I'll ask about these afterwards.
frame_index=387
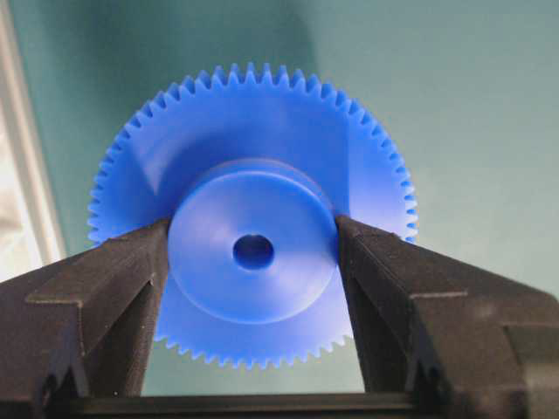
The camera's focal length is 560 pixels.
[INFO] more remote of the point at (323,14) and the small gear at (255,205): point at (323,14)
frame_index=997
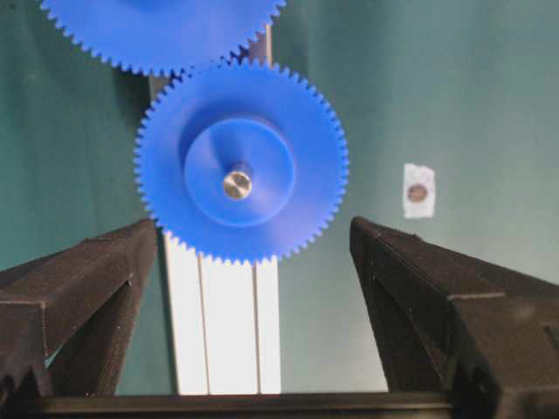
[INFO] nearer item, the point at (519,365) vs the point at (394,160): point at (519,365)
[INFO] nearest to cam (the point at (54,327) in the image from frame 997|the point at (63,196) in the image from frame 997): point at (54,327) in the image from frame 997
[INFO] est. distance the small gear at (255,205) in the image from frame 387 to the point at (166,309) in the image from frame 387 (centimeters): 4.9
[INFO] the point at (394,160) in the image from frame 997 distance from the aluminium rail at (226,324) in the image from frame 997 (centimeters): 13.7
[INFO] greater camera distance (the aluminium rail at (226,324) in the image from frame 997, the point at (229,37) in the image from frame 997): aluminium rail at (226,324) in the image from frame 997
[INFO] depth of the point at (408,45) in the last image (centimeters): 29.8
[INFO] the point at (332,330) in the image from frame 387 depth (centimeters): 18.0
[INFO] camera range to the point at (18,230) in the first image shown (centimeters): 23.5
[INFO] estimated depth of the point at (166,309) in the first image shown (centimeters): 17.7
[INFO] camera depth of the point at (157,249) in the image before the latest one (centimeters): 15.0
